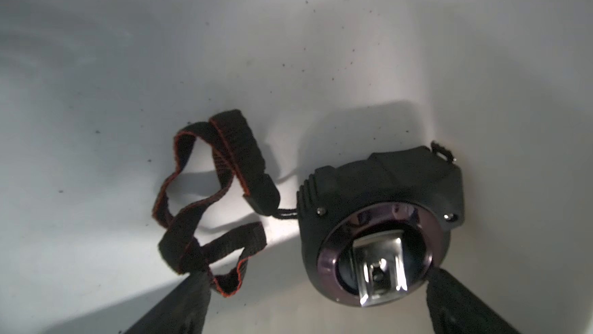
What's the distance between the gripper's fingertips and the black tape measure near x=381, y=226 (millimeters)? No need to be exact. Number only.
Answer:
35
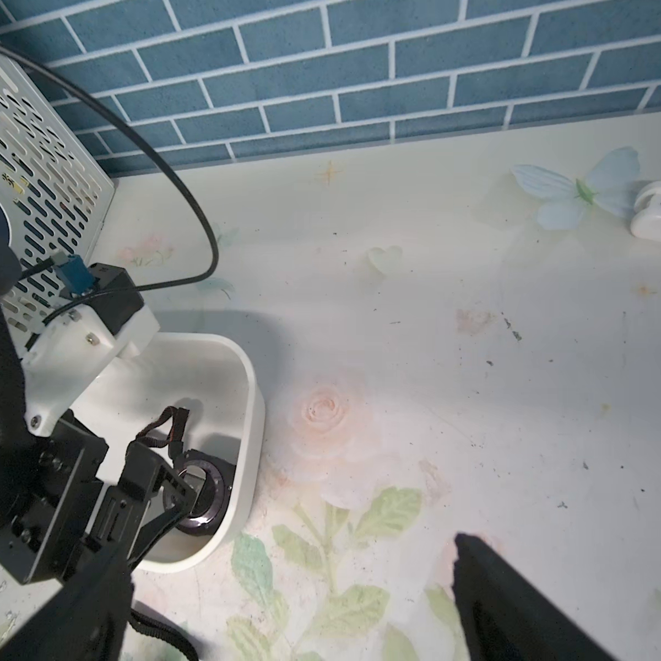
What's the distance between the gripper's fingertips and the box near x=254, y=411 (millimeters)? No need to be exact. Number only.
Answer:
193
